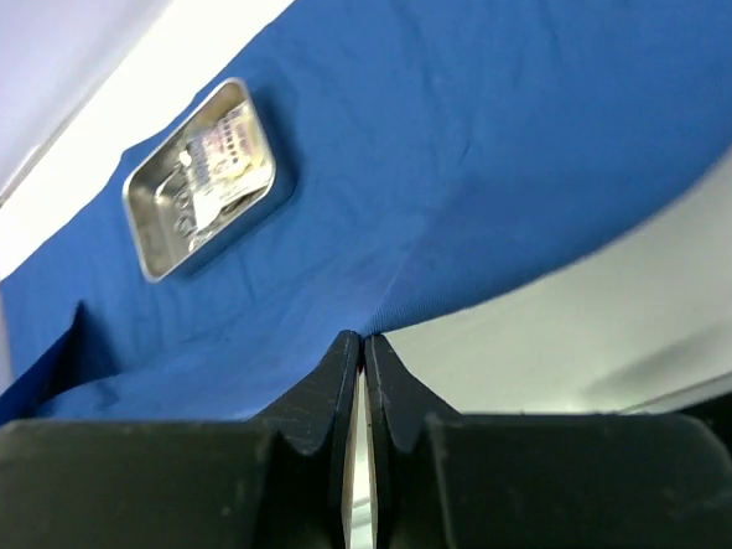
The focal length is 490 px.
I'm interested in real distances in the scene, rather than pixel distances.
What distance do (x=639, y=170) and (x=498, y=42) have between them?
167 mm

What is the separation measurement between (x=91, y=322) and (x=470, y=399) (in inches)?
23.37

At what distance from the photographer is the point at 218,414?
1.901 feet

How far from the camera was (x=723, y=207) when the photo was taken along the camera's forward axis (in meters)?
0.341

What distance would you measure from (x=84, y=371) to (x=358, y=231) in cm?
51.8

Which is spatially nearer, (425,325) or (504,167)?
(504,167)

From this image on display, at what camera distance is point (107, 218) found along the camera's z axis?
72.7 cm

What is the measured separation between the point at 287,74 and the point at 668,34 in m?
0.375

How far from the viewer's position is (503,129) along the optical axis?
42.2 cm

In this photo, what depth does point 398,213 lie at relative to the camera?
1.550ft

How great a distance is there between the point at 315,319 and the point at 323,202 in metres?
0.124

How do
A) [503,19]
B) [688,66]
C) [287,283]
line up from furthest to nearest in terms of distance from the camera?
[287,283], [503,19], [688,66]

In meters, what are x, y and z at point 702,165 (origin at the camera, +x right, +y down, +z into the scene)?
(0.242, -0.078, 0.346)

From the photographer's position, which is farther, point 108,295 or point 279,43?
point 108,295

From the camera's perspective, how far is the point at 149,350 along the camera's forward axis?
2.150 feet

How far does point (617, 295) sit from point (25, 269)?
36.66 inches

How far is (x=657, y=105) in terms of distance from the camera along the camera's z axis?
0.362 m

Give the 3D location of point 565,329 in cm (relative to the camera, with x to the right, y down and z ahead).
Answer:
(16.0, 4.4, 39.0)

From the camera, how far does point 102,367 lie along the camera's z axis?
2.331 feet

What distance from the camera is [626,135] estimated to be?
372mm

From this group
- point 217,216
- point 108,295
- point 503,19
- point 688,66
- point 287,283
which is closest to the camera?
point 688,66

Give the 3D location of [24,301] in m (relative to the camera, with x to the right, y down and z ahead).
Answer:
(-0.603, 0.048, 0.850)

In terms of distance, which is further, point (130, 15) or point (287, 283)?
point (130, 15)
